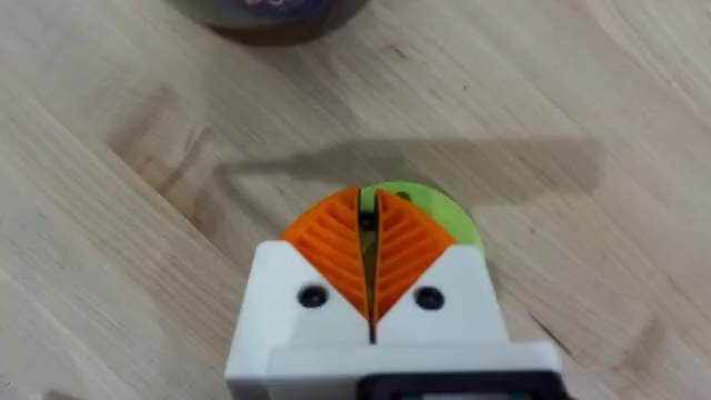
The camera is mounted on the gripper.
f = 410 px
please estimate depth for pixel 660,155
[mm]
216 millimetres.
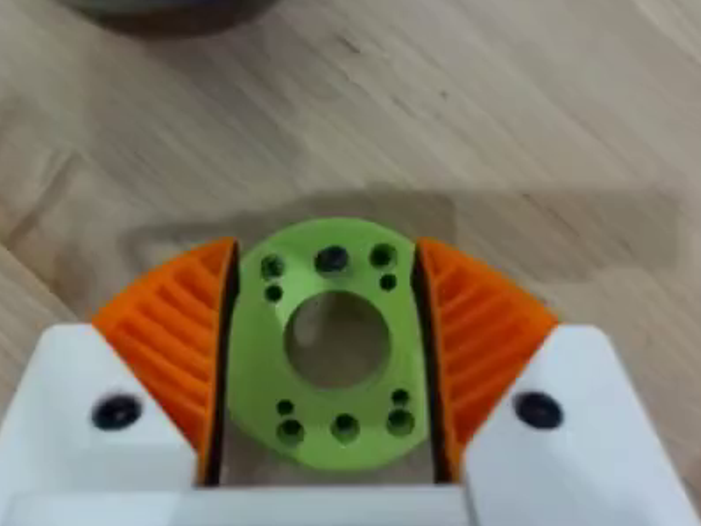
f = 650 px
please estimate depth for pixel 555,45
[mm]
244 millimetres.
